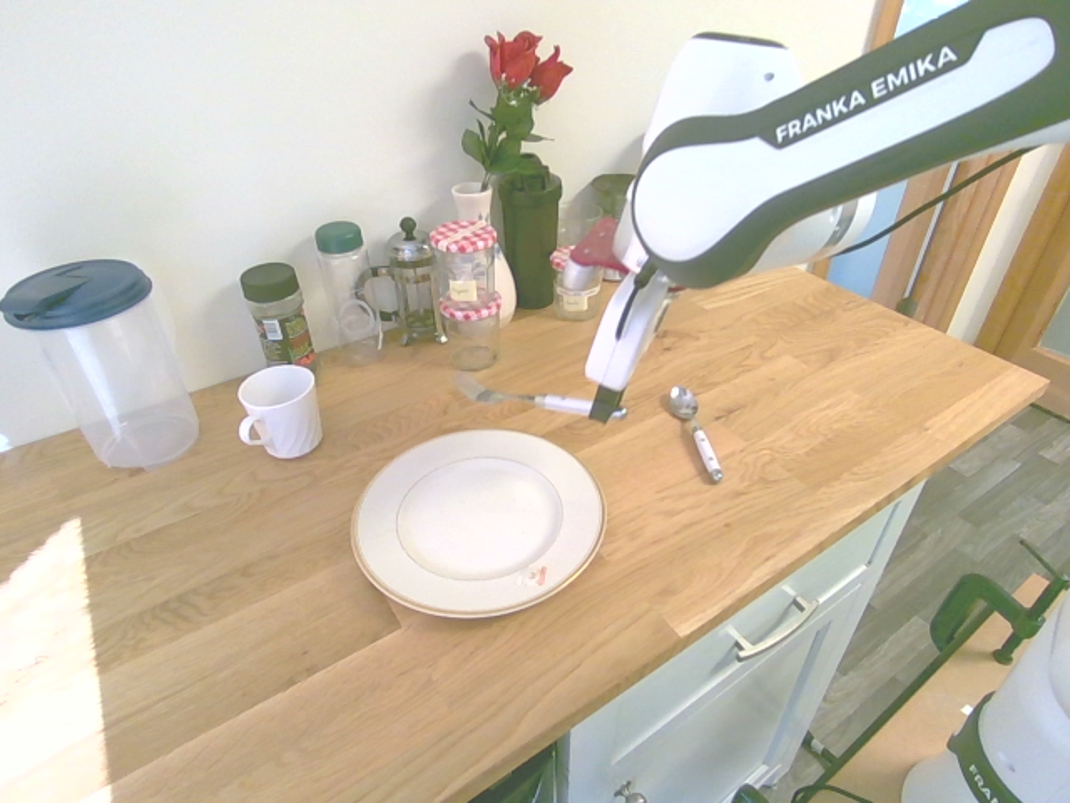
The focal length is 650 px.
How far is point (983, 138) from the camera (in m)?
0.274
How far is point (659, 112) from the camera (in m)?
0.458
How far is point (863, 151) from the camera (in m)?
0.303
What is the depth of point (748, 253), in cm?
35.2
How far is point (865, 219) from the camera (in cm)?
41.4
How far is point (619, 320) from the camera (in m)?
0.471
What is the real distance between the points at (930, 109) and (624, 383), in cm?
26.8
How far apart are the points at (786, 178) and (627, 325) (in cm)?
17.4
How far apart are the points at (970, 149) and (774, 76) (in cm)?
17.3
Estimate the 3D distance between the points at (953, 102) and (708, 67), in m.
0.184
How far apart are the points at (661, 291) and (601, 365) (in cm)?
7.8
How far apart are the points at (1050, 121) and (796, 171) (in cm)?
9.9
